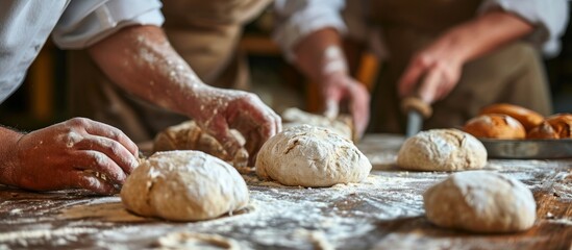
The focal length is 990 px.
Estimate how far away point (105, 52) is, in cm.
166.0
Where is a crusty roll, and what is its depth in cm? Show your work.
Location: (495, 127)
Opposite edges: (465, 124), (525, 131)
Apparent size = √((525 - 465)² + (131 - 124)²) = 60 px
Actual size ≈ 10.5 cm
Distance = focal length × actual size / apparent size = 990 × 10.5 / 60 = 173.2 cm
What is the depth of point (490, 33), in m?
2.195
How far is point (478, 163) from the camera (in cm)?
158.3
